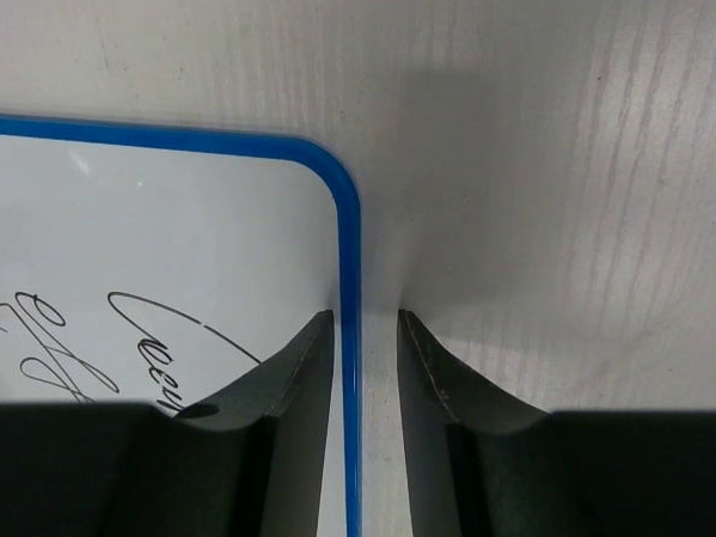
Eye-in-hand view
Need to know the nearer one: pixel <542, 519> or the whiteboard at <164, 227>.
Pixel <542, 519>.
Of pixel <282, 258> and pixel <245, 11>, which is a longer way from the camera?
Pixel <282, 258>.
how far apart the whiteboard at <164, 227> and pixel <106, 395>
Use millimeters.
~102 mm.
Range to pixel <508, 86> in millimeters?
~113 mm.
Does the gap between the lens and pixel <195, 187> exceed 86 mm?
Yes.
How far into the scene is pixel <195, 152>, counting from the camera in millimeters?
~147 mm.
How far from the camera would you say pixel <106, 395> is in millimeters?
~216 mm.
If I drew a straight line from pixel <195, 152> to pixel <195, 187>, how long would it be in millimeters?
~12 mm.
